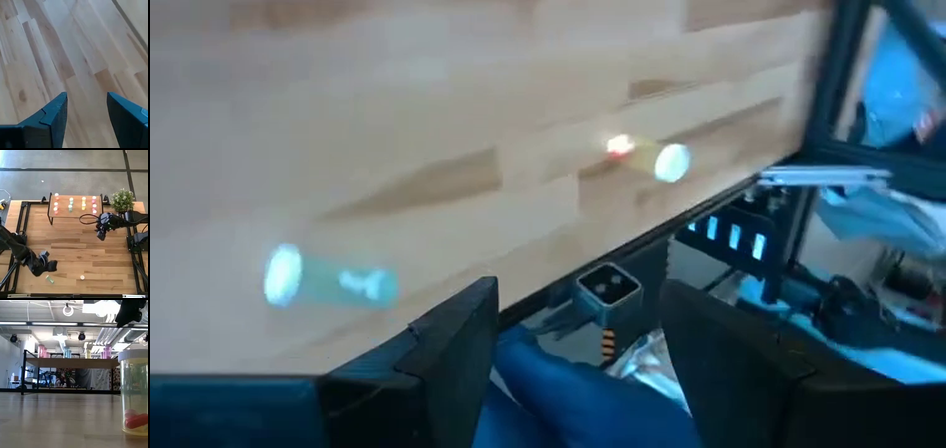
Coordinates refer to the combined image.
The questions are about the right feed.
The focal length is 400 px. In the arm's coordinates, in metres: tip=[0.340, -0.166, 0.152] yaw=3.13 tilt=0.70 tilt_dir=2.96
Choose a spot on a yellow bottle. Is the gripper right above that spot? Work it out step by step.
Yellow bottle: at (655, 158)
Going straight down, the gripper lands at: (383, 163)
Error right in the picture ≈ 0.168 m
Error up in the picture ≈ -0.017 m
Picture right, in the arm's axes = (cos(yaw), sin(yaw)) = (cos(3.13), sin(3.13)) = (-1.000, 0.012)
Picture up, in the arm's axes = (-sin(yaw), cos(yaw)) = (-0.012, -1.000)
Move = error right * picture right + error up * picture up = 0.168 * (-1.000, 0.012) + (-0.017) * (-0.012, -1.000) = (-0.168, 0.019) m
Goal = tip + move = (0.340, -0.166) + (-0.168, 0.019) = (0.172, -0.147) m
Length of the move = sqrt((-0.168)^2 + 0.019^2) = 0.169 m
Lined up (within 0.02 m)? 0.169 >= 0.02, so no
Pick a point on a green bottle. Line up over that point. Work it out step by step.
Green bottle: at (331, 280)
Going straight down, the gripper lands at: (383, 163)
Error right in the picture ≈ -0.040 m
Error up in the picture ≈ -0.060 m
Picture right, in the arm's axes = (cos(yaw), sin(yaw)) = (cos(3.13), sin(3.13)) = (-1.000, 0.012)
Picture up, in the arm's axes = (-sin(yaw), cos(yaw)) = (-0.012, -1.000)
Move = error right * picture right + error up * picture up = -0.040 * (-1.000, 0.012) + (-0.060) * (-0.012, -1.000) = (0.041, 0.060) m
Goal = tip + move = (0.340, -0.166) + (0.041, 0.060) = (0.381, -0.106) m
Length of the move = sqrt(0.041^2 + 0.060^2) = 0.073 m
Lined up already (within 0.02 m)? 0.073 >= 0.02, so no
